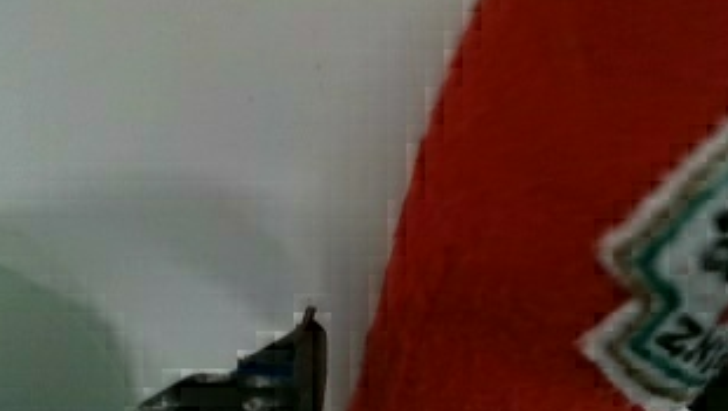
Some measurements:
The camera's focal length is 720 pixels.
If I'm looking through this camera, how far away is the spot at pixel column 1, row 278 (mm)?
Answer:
180
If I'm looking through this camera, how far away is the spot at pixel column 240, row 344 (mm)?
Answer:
184
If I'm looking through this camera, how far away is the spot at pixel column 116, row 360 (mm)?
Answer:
185
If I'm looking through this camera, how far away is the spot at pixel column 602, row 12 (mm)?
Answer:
140
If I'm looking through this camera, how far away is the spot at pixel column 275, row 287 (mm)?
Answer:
181
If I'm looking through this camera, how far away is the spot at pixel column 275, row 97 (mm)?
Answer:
176
